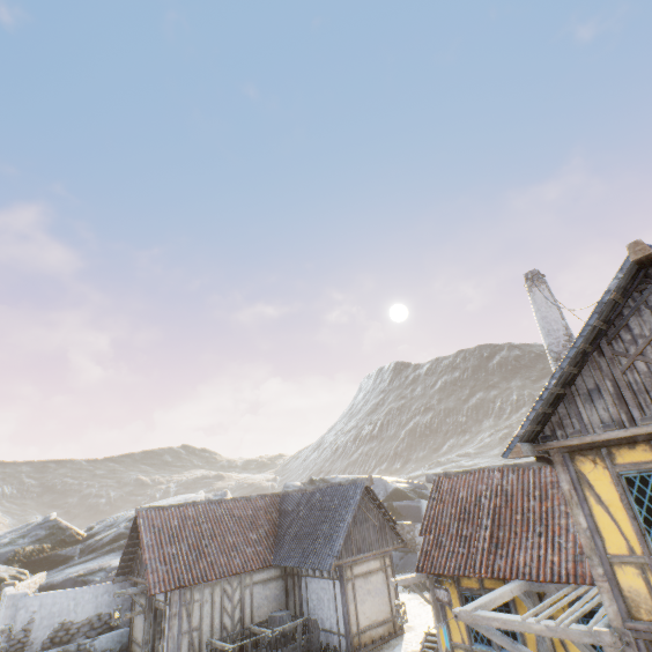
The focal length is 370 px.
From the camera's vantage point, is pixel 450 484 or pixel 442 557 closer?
pixel 442 557

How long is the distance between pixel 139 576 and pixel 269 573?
604 centimetres

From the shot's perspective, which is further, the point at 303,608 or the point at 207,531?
the point at 207,531

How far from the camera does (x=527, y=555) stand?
10.7 meters

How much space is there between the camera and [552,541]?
10491mm

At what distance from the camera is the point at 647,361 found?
258 inches

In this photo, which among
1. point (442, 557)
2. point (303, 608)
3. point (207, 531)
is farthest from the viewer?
point (207, 531)

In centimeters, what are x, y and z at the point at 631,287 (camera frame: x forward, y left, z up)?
(690, -577, 74)

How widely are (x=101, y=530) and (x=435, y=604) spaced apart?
108ft

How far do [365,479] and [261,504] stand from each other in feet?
23.8

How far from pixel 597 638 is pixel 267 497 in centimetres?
1775

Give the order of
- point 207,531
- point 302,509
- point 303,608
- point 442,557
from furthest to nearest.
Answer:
point 302,509
point 207,531
point 303,608
point 442,557

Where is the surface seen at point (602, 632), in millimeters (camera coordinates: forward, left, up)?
(6626, -4842, -5347)

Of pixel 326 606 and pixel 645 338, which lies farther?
pixel 326 606

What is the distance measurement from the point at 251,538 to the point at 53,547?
23.0 meters

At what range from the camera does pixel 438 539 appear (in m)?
13.1

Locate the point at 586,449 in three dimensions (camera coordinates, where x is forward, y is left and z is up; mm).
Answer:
(7278, -5101, -2393)

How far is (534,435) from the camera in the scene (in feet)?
25.6

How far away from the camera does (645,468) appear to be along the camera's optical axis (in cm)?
657

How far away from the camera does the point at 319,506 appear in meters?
18.4

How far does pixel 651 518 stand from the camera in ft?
21.1

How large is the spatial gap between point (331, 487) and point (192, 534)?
6781mm

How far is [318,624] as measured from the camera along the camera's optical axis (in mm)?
15456
